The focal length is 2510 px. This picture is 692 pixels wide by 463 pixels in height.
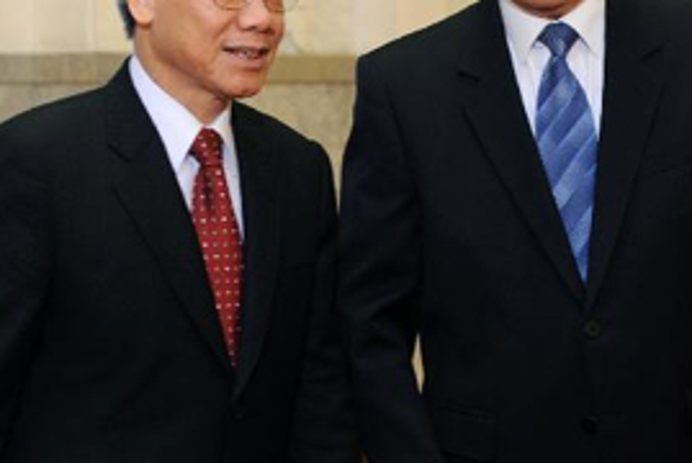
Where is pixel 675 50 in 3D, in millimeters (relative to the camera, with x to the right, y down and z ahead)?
(396, -218, 3003)

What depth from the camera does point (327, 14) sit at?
7298 millimetres

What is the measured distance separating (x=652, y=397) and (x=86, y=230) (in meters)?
0.68

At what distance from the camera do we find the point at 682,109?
2.97 metres

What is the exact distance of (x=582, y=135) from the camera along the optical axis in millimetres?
2948

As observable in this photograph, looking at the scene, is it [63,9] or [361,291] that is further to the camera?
[63,9]

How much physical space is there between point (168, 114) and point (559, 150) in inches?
18.2

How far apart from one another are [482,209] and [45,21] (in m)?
4.17

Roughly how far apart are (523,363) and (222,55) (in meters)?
0.50

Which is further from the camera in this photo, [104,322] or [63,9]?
[63,9]

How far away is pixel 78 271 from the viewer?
110 inches

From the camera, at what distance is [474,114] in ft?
9.71

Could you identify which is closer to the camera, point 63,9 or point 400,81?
point 400,81

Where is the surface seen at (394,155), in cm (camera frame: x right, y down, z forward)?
(6, -9, 298)

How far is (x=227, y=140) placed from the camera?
2913 mm

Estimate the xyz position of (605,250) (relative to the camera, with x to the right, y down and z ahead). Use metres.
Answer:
(0.30, 0.02, 2.89)

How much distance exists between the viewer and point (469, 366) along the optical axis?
2932 mm

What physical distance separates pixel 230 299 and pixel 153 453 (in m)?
0.20

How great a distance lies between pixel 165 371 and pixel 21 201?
246mm

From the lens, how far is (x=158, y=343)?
2.78 metres

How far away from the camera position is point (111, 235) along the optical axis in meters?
2.80
